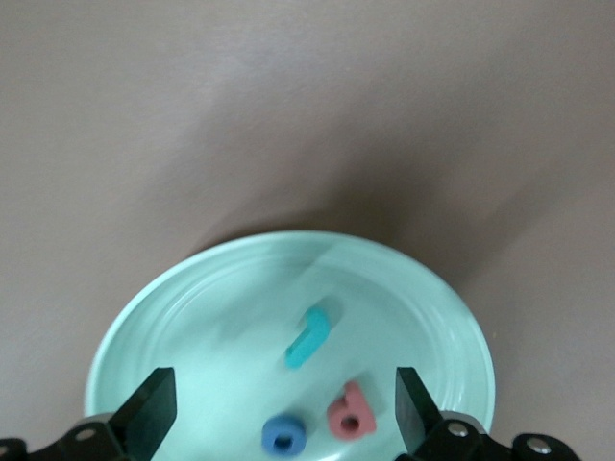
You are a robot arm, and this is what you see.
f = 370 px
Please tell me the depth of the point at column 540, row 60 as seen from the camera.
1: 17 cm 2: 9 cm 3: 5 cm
1: 17 cm

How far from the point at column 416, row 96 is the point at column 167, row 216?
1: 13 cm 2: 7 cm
1: 13 cm

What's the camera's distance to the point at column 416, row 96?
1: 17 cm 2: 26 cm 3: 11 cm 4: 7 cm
1: 17 cm

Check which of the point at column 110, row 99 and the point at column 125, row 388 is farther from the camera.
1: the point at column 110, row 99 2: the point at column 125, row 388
2: the point at column 125, row 388

